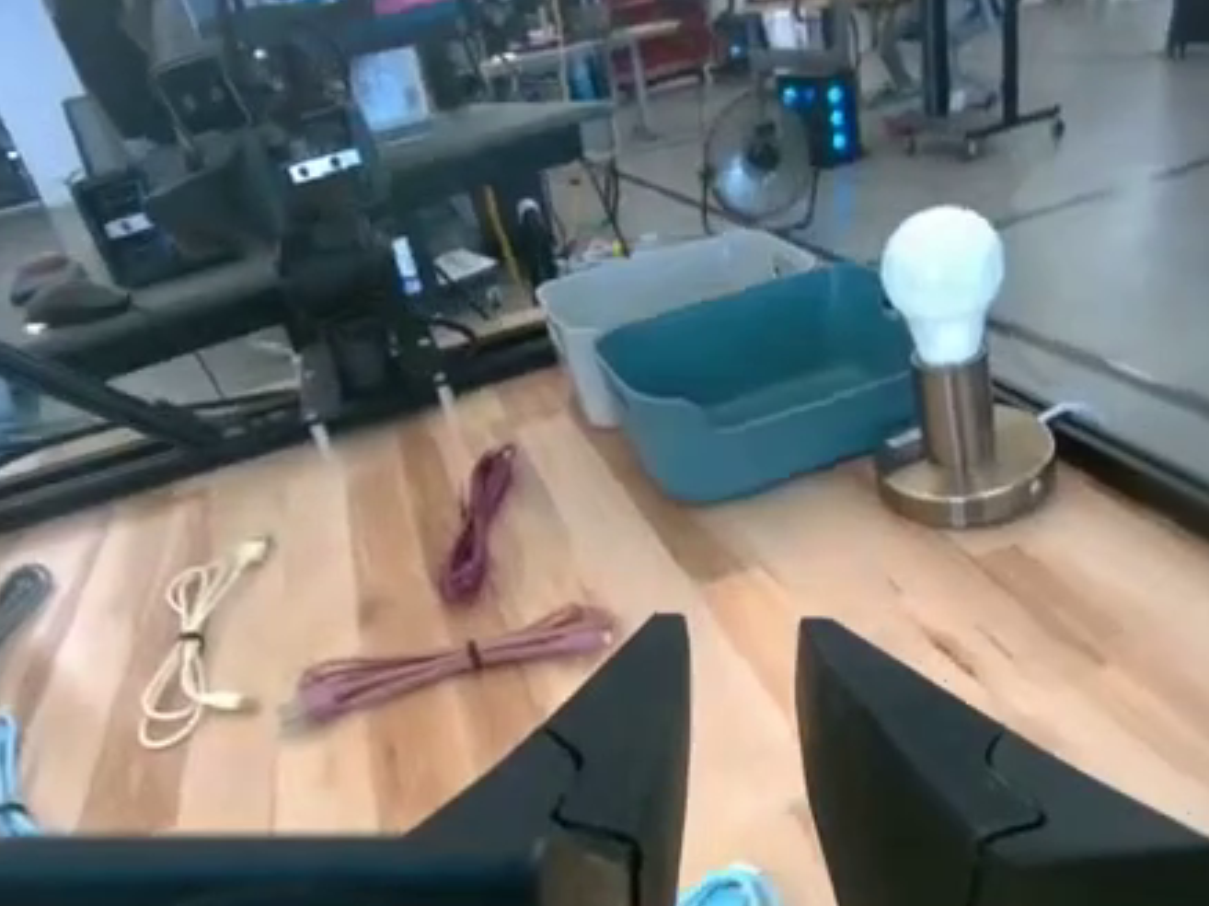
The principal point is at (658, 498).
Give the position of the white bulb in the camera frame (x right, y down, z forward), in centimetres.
(13.5, -10.9, 42.9)
